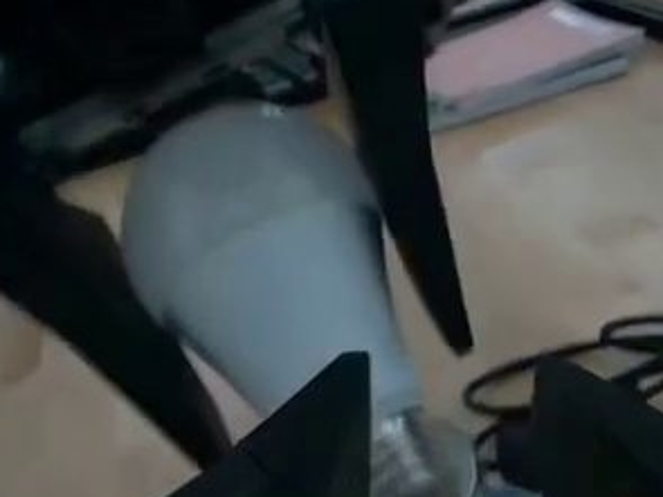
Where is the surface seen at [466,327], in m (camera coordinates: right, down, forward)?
(0.030, 0.018, 0.162)

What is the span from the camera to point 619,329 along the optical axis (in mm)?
332

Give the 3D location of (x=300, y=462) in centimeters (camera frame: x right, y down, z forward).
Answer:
(-0.3, 2.1, 7.1)

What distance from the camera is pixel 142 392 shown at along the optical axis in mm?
156

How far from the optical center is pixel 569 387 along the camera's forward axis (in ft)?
0.291

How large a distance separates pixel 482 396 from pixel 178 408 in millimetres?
191

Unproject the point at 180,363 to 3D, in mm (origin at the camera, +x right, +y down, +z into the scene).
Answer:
(-32, 25, 161)

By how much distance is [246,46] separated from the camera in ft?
0.495

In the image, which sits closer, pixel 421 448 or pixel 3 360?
pixel 421 448

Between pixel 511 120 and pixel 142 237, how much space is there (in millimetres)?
435

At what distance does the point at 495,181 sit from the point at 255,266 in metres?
0.348

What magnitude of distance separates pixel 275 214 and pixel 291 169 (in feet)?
0.035

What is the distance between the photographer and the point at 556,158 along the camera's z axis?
1.566 ft

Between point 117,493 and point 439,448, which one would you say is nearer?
point 439,448

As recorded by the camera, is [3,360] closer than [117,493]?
No

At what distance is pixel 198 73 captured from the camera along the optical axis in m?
0.153

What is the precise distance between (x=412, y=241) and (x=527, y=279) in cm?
24.0

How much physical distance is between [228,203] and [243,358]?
0.032 meters

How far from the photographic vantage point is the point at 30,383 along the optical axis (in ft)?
1.346

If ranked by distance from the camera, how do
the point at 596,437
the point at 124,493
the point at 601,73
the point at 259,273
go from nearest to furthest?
the point at 596,437 < the point at 259,273 < the point at 124,493 < the point at 601,73

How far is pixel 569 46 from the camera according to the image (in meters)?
0.573

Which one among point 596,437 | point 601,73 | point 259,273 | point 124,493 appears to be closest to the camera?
point 596,437

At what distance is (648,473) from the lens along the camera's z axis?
66mm
